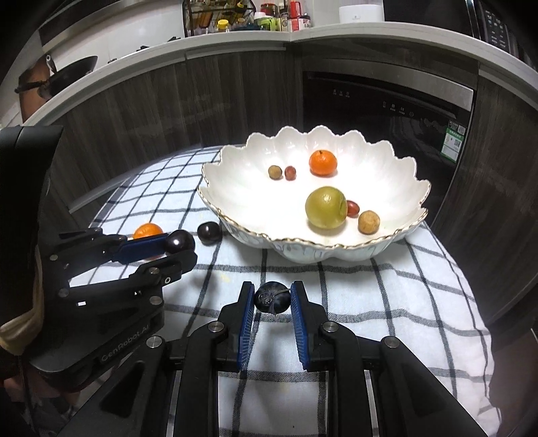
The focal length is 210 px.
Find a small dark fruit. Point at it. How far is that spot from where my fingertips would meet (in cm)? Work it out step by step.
Where the fingertips would meet: pixel (273, 288), depth ≈ 12.9 cm
Small dark fruit: pixel (272, 298), depth ≈ 11.3 cm
Forward = object depth - fingertip depth = 11.3 - 12.9 = -1.6 cm
Right of the fingertips ≈ 0.0 cm
Down from the fingertips ≈ 0.1 cm
Total distance = √(forward² + right² + down²) = √((-1.6)² + 0.0² + 0.1²) = 1.6 cm
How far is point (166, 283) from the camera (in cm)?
12.2
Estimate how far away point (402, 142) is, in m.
0.409
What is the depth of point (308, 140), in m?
0.340
